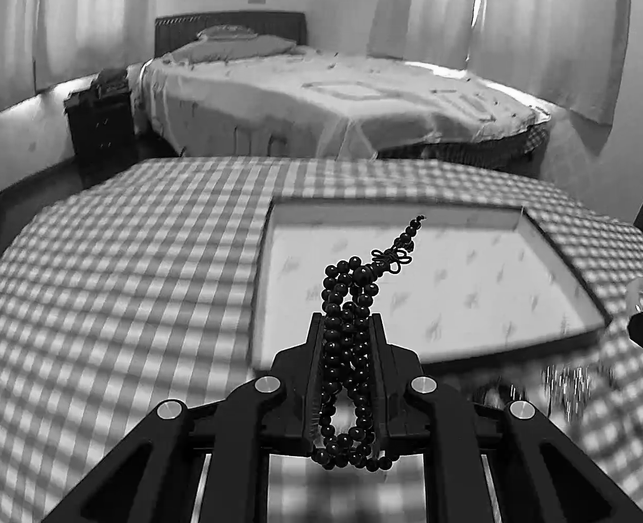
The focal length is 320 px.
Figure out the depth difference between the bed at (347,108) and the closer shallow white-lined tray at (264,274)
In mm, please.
300 millimeters
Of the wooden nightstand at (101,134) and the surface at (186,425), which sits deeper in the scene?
the wooden nightstand at (101,134)
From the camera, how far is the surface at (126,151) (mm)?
1721 millimeters
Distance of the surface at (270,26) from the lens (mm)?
2133 millimeters
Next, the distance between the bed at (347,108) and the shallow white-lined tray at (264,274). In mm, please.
443 millimeters
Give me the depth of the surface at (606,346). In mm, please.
225 millimeters
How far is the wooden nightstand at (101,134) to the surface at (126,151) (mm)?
230 millimeters
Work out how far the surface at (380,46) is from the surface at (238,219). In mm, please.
2064 millimeters
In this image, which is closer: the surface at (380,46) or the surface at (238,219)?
the surface at (238,219)
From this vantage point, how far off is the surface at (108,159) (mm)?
1653 millimeters
